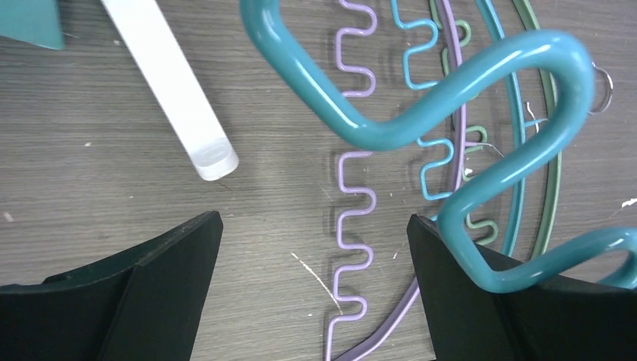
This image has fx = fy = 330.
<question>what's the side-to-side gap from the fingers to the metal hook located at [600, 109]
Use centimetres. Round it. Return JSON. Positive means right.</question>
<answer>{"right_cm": 31}</answer>
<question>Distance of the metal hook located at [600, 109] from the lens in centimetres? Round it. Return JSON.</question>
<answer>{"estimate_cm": 35}</answer>
